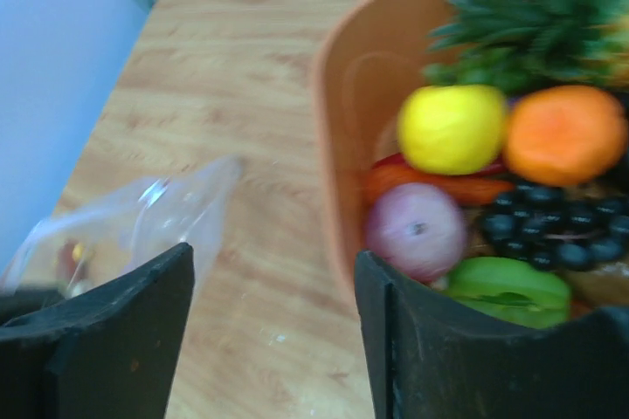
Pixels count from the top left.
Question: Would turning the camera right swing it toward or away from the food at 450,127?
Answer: toward

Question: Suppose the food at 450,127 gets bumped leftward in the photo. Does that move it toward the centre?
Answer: yes

